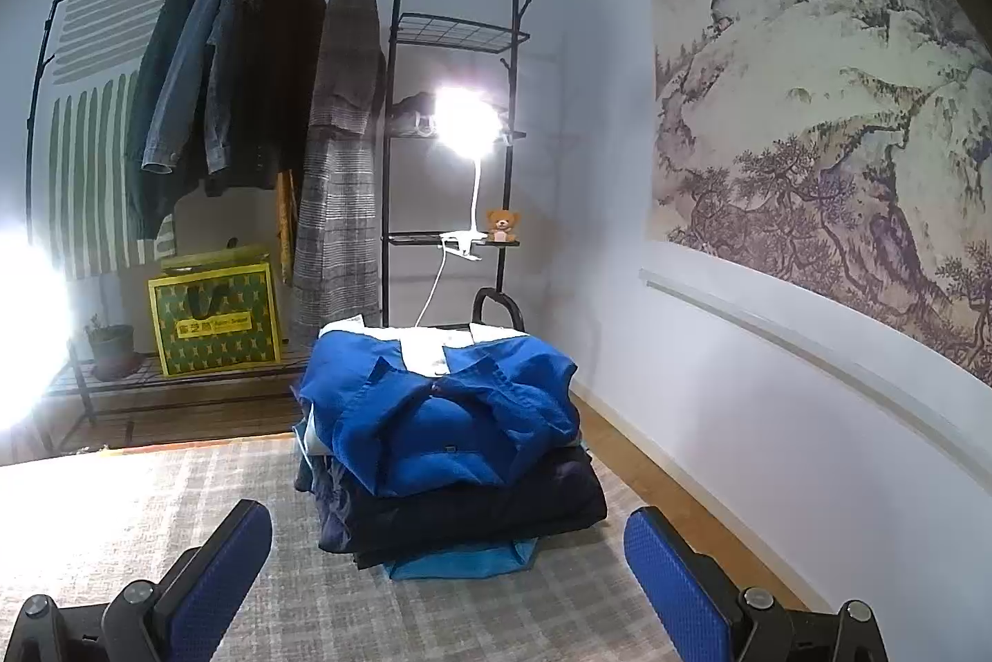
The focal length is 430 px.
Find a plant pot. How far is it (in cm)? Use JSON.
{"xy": [113, 343], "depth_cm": 95.0}
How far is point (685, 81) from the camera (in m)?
0.78
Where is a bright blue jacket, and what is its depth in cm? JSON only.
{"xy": [408, 434], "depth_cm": 41.3}
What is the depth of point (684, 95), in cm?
80.3
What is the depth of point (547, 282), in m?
1.65
